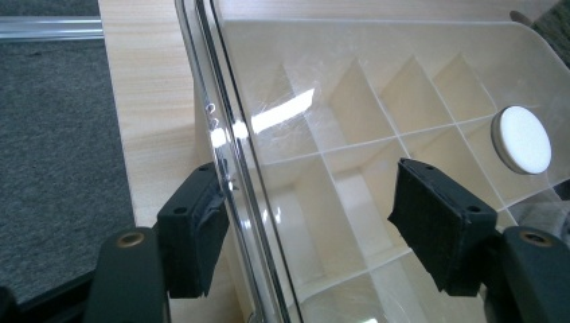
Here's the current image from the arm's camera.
The nearer to the camera, of pixel (272,26) and pixel (422,229), is pixel (422,229).
From the look of it, pixel (449,159) is 21.4 centimeters from the camera.
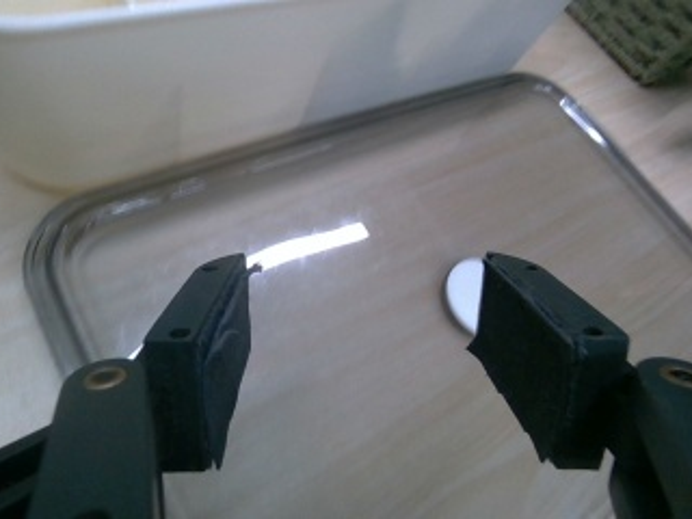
The nearer to the camera, of pixel (533,89) and pixel (349,29), is pixel (349,29).
From the look of it, pixel (171,187) is 18.0 centimeters from the camera.
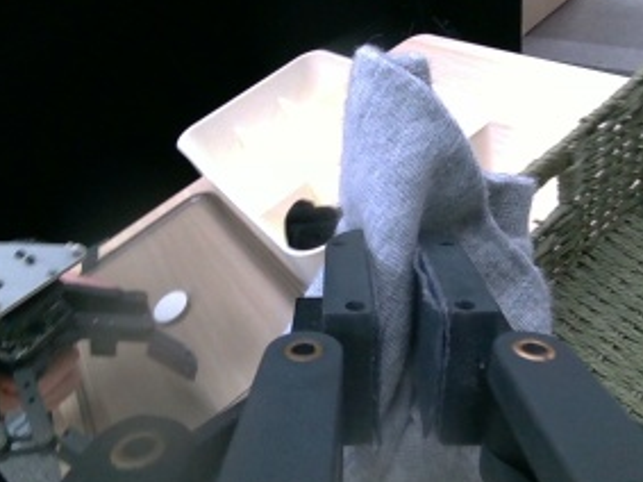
The nearer to the camera, of the grey sock located at (421,185) and pixel (303,353), is pixel (303,353).
From the look of it, pixel (414,162) is 9.7 centimeters from the camera.
